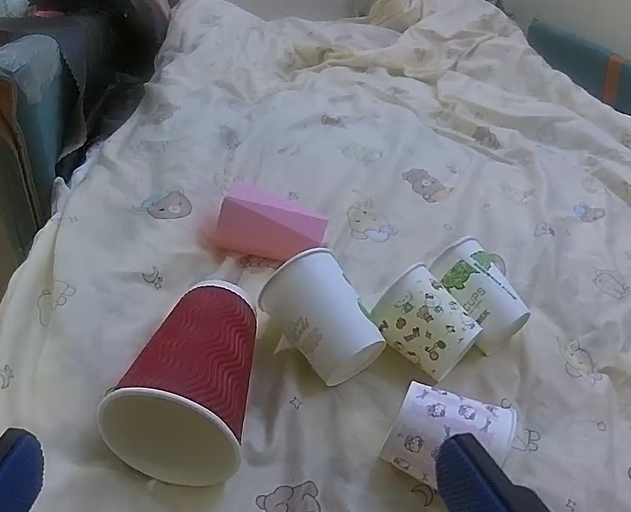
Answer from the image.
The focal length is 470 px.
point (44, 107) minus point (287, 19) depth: -83.1 cm
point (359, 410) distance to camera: 31.8 cm
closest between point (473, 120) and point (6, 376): Point (6, 376)
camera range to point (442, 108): 90.9 cm
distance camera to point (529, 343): 38.3 cm
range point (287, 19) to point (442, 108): 66.8 cm
